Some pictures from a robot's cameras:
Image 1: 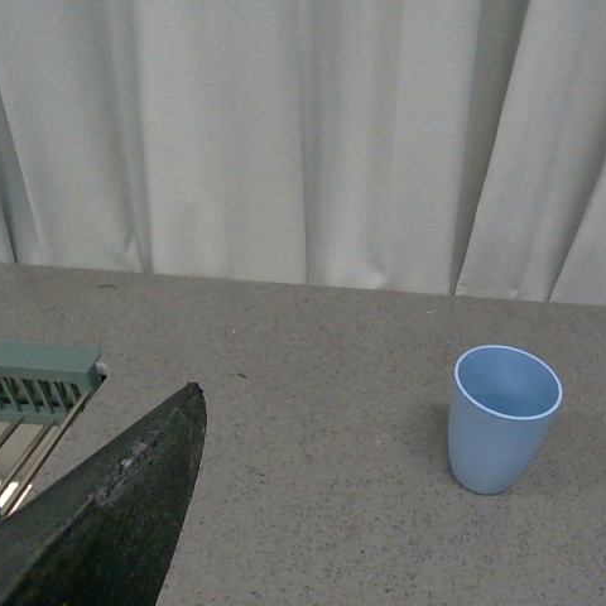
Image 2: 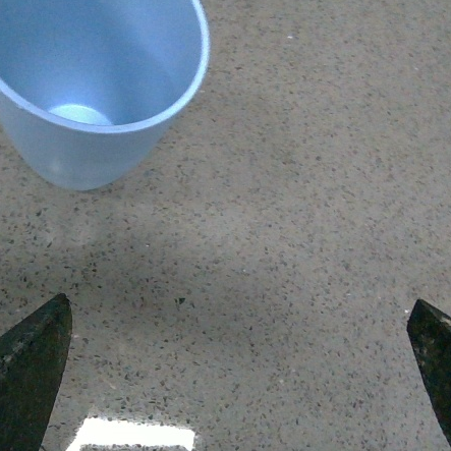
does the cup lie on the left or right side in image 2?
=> left
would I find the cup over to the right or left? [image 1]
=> right
